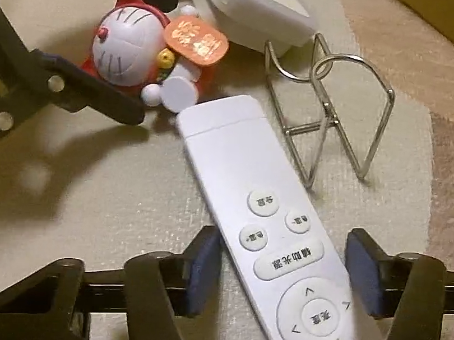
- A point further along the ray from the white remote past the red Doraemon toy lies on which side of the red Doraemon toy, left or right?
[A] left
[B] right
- A
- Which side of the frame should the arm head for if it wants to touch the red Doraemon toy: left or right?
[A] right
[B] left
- B
